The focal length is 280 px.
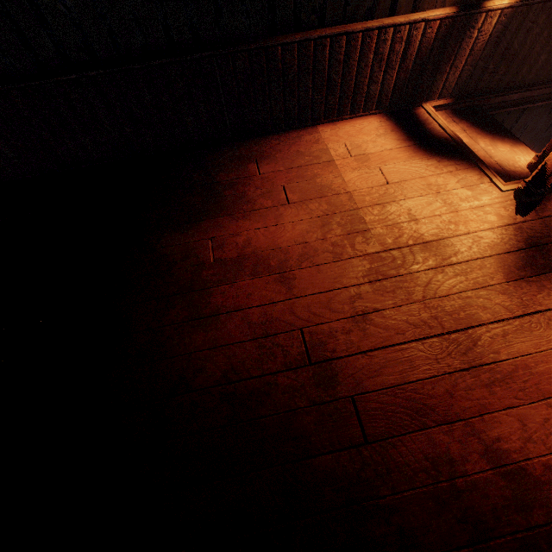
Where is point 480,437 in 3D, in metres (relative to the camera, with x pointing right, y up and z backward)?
(1.15, -0.91, -1.54)

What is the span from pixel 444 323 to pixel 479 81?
313cm

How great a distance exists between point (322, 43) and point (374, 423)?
318 centimetres

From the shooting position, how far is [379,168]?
2.76 metres

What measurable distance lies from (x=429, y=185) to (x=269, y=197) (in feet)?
4.98

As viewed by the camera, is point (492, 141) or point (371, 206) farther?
point (492, 141)

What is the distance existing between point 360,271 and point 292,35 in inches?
87.3

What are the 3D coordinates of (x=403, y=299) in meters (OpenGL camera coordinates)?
(0.93, -0.17, -2.01)

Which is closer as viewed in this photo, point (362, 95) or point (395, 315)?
point (395, 315)

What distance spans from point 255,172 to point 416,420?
2508 mm

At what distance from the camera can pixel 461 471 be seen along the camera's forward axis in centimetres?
147

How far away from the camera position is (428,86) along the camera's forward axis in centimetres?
311

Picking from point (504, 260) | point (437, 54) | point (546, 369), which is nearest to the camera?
point (546, 369)

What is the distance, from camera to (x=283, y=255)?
228 cm

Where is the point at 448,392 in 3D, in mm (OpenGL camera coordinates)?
(1049, -704, -1675)

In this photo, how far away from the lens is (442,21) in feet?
8.58

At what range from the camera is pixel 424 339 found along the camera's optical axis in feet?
6.07

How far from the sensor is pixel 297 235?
2387 millimetres

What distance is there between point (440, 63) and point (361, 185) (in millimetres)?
1692

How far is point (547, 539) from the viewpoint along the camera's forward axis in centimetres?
132

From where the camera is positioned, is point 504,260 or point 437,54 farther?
point 437,54

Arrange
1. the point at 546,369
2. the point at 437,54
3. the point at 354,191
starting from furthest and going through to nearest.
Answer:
the point at 437,54
the point at 354,191
the point at 546,369

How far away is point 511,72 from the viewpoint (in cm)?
317
